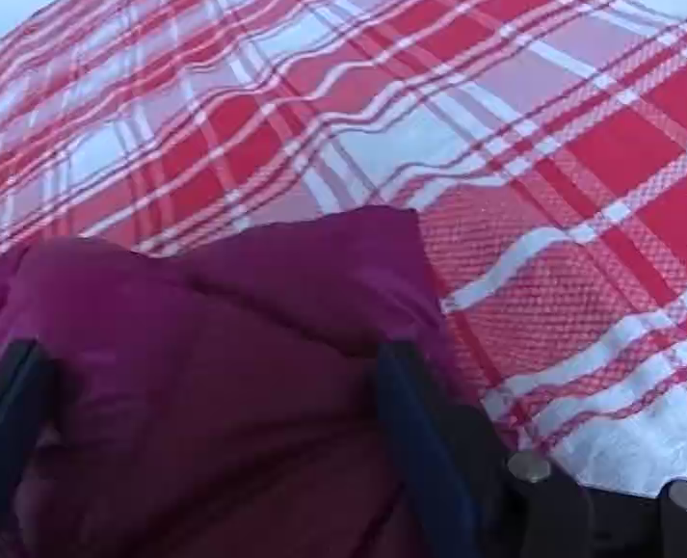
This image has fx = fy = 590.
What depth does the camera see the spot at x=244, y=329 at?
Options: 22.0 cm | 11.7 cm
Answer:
11.7 cm
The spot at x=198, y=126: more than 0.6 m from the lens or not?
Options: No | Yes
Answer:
No
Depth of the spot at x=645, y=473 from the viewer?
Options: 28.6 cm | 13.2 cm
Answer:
13.2 cm
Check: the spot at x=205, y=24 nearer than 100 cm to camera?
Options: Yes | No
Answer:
Yes
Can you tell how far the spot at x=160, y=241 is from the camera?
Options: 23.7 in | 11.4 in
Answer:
11.4 in
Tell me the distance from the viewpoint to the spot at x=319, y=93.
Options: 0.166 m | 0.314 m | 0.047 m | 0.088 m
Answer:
0.314 m
